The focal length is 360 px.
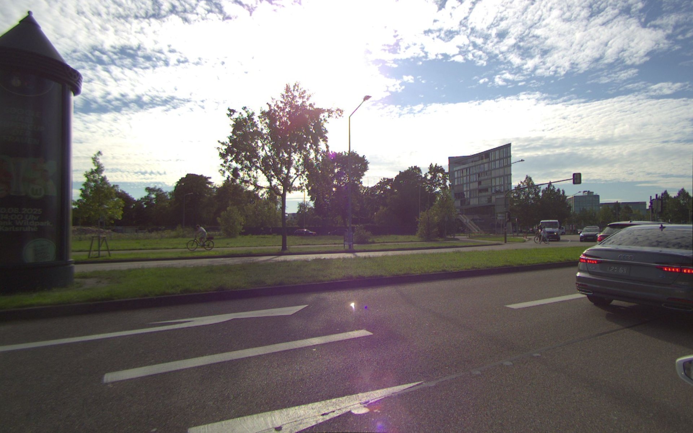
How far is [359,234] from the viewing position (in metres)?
34.3

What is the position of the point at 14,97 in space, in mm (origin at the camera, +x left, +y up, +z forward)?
(6194, 2154, 6575)

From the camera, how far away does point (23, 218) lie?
6.61m

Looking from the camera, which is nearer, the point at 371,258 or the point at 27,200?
the point at 27,200

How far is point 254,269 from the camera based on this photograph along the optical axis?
8693 mm

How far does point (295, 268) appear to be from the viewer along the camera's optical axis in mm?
8803

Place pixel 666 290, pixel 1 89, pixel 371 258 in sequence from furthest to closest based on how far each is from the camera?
pixel 371 258 → pixel 1 89 → pixel 666 290

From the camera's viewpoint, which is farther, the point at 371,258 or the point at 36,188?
the point at 371,258

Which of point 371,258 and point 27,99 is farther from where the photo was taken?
point 371,258

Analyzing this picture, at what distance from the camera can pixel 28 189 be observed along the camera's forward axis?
6.70 metres

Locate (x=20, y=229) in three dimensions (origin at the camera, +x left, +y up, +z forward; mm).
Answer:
(6085, -181, 6569)

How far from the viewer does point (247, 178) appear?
947 inches

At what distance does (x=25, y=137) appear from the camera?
668 centimetres

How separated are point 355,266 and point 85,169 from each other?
55.1ft

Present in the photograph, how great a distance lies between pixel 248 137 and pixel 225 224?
38.6 meters

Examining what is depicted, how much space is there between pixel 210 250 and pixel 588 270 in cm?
1878

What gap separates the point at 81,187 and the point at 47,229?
1297 centimetres

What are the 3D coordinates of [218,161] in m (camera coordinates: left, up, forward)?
(8.45, 3.62, 23.03)

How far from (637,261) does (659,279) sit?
1.18 ft

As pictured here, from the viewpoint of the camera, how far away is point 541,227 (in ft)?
109

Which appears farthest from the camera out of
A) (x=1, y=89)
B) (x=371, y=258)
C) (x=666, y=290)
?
(x=371, y=258)

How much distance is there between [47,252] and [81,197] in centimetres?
1382

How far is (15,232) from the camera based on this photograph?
657cm
